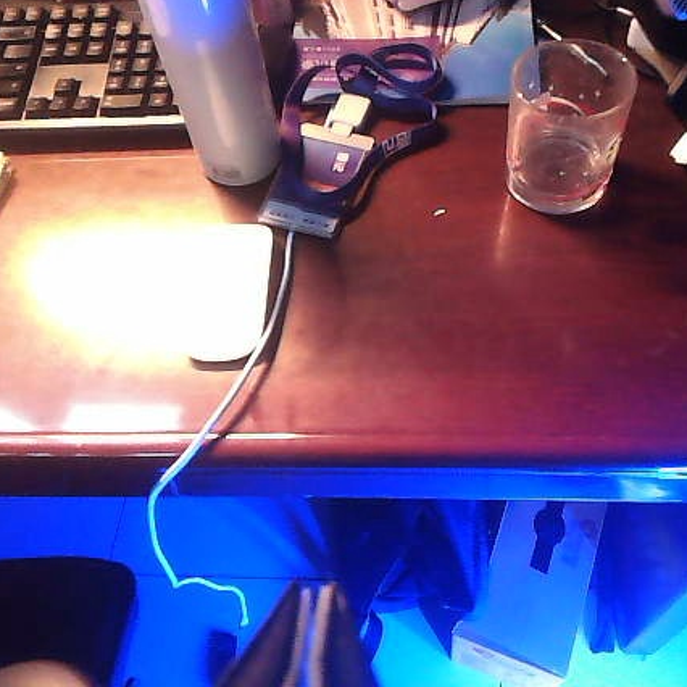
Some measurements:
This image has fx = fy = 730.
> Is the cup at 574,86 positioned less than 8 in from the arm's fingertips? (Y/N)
N
